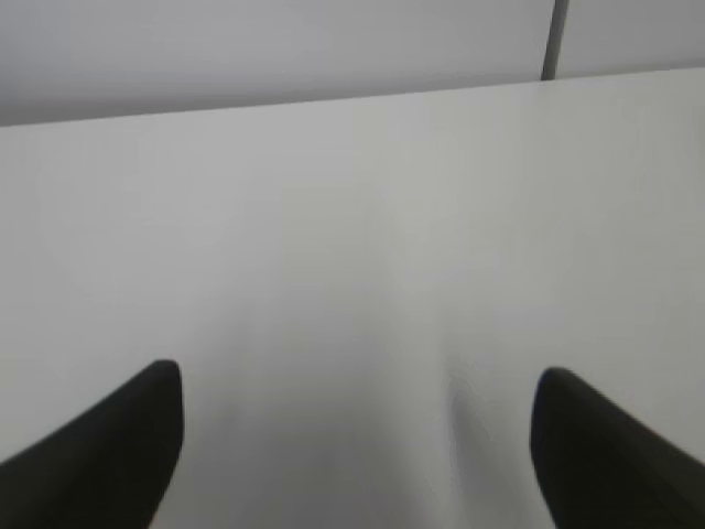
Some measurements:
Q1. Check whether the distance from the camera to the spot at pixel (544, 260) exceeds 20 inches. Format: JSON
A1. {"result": false}

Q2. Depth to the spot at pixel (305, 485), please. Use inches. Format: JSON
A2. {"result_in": 7.5}

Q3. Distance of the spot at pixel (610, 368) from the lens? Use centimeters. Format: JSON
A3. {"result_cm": 21.3}

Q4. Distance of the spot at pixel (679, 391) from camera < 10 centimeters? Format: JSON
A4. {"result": false}

